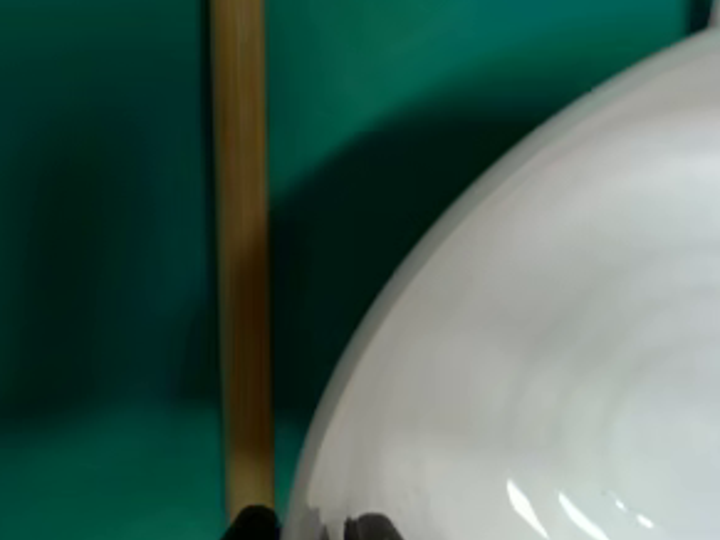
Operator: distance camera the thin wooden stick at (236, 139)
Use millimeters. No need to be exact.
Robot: 110 mm
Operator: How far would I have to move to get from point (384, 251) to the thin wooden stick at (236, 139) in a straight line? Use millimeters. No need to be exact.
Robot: 27 mm
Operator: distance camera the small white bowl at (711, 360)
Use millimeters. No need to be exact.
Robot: 122 mm
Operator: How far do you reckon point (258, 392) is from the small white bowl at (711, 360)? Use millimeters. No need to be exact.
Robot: 67 mm
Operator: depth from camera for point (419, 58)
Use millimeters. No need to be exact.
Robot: 113 mm
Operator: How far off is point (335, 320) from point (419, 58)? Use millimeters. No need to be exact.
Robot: 40 mm
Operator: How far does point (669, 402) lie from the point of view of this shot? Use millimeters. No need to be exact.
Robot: 124 mm
